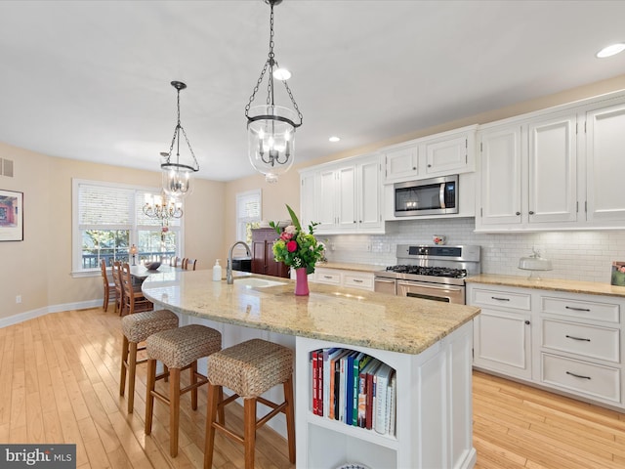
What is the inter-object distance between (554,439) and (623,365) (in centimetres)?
85

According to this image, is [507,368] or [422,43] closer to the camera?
[422,43]

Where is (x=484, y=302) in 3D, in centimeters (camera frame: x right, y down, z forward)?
(167, 66, 293)

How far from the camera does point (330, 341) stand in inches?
49.8

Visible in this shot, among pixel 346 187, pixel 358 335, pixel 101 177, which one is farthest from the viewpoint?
pixel 101 177

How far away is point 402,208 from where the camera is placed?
148 inches

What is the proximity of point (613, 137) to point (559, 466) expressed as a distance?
2458mm

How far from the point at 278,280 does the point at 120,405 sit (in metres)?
1.58

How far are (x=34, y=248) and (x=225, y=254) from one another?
3.58m

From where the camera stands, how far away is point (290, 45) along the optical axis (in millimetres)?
2205

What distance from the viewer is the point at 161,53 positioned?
2291mm

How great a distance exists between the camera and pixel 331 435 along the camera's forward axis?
5.05 ft

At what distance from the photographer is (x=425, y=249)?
150 inches

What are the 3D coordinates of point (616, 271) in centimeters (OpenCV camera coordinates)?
(260, 31, 259)

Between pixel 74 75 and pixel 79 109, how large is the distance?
0.86 meters

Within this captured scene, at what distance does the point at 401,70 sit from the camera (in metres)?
2.54

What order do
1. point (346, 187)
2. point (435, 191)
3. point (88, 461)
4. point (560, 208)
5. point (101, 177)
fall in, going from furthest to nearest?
1. point (101, 177)
2. point (346, 187)
3. point (435, 191)
4. point (560, 208)
5. point (88, 461)

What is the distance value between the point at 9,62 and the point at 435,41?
10.8 ft

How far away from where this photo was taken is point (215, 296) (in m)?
2.04

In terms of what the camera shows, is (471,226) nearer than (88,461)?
No

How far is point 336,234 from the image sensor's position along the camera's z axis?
4625mm

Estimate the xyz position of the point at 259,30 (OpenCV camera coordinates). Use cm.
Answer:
(-36, -138, 205)

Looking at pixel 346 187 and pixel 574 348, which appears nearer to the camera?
pixel 574 348
